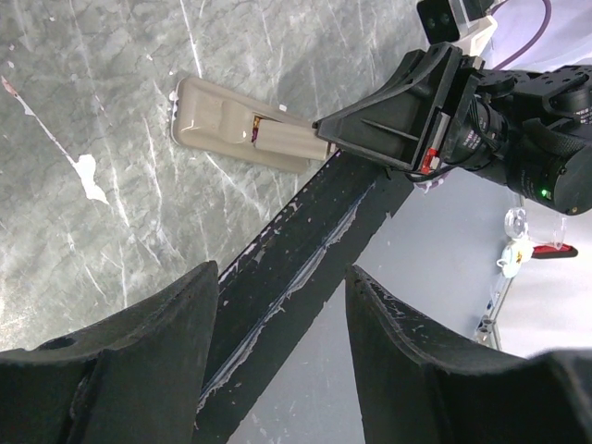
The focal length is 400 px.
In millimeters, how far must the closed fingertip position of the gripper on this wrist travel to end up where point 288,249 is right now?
230

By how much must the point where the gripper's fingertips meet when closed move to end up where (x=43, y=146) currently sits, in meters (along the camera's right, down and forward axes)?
(-0.142, -0.062, 0.083)

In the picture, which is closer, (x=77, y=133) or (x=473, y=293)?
(x=77, y=133)

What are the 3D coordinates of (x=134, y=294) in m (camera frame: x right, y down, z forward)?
(-0.113, 0.051, 0.279)

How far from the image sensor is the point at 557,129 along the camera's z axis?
0.31 meters

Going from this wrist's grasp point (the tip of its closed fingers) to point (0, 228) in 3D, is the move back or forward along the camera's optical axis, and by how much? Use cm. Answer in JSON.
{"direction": "forward", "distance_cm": 7.1}

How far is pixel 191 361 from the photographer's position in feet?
0.36

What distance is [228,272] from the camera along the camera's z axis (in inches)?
13.12

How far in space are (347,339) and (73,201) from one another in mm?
321

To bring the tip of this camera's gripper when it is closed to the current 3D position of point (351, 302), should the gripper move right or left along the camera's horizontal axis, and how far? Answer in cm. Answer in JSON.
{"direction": "right", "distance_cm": 2.4}

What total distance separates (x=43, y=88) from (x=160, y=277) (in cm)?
14.1

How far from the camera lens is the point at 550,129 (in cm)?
30.7

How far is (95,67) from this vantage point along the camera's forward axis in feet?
0.81

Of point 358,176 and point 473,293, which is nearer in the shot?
point 358,176

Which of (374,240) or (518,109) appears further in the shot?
(374,240)

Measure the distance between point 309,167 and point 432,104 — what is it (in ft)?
0.42

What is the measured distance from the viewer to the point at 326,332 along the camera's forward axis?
427mm

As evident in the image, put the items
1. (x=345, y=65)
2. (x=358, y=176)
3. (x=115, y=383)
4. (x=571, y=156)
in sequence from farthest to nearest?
1. (x=358, y=176)
2. (x=345, y=65)
3. (x=571, y=156)
4. (x=115, y=383)

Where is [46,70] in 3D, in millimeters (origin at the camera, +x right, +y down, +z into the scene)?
(-144, -87, 230)

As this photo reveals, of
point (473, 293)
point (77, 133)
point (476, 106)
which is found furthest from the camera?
point (473, 293)

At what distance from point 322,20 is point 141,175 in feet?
0.78

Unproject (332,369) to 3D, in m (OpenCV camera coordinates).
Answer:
(0.041, 0.163, 0.440)

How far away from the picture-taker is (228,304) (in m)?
0.34

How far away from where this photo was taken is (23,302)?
23.2cm

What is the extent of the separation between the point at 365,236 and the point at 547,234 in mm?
643

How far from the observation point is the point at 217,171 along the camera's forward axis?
0.32 meters

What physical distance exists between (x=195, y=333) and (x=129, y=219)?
0.18 meters
